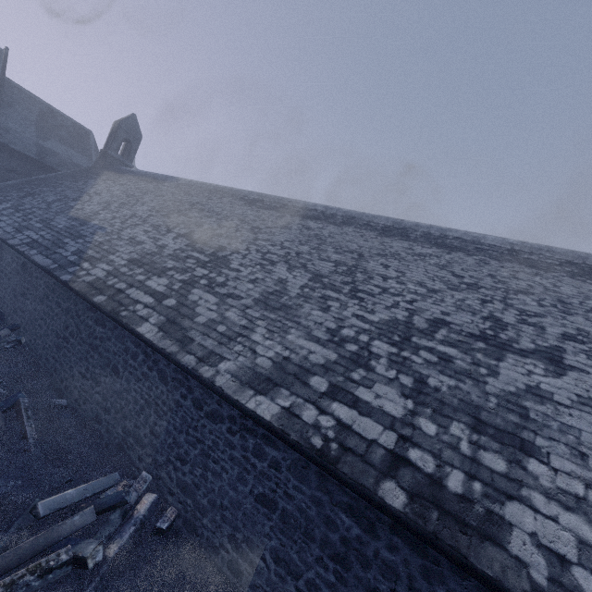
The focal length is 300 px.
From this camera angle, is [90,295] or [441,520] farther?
[90,295]

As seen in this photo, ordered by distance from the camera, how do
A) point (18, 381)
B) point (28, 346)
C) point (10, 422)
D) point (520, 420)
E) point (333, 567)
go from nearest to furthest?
point (333, 567)
point (520, 420)
point (10, 422)
point (18, 381)
point (28, 346)

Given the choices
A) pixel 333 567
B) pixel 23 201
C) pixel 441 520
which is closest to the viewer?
pixel 441 520

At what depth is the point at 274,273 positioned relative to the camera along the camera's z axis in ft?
28.2

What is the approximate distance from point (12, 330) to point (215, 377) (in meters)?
8.72

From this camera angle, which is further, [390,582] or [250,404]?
[250,404]

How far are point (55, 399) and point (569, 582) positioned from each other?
34.4 feet

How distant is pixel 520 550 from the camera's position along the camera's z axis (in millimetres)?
3293

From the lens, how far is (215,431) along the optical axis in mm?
5371

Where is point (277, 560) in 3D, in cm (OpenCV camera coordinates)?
(-27, 392, 440)

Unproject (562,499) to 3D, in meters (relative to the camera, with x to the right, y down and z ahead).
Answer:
(3.31, 2.52, 3.67)

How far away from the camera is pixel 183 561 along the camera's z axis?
462 cm

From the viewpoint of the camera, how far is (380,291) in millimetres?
7621

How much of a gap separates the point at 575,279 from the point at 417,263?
153 inches

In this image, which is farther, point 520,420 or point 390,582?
point 520,420

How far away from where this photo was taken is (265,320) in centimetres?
680

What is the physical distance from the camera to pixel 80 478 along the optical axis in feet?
18.1

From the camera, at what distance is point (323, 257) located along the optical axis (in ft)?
30.8

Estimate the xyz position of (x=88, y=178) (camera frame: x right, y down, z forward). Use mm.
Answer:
(-13165, -7418, 18766)

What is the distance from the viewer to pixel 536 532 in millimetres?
3422

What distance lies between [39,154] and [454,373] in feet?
92.3

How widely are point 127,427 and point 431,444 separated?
6099 millimetres

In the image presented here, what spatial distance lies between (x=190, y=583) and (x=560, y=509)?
5123 mm
